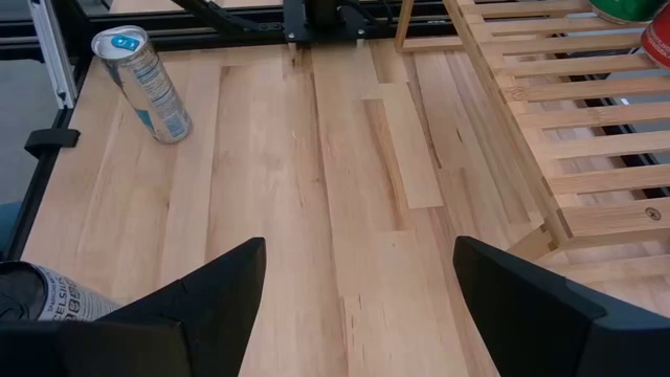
Input: If the silver can seen at (121, 46) tows the red can seen at (656, 32) behind it, which way is the pair heading in the image, right or left?
Output: left
Input: In image coordinates where x increases rightward, what sign, positive or negative, does the horizontal displacement from the red can seen at (656, 32) to the silver can seen at (121, 46) have?
Output: negative
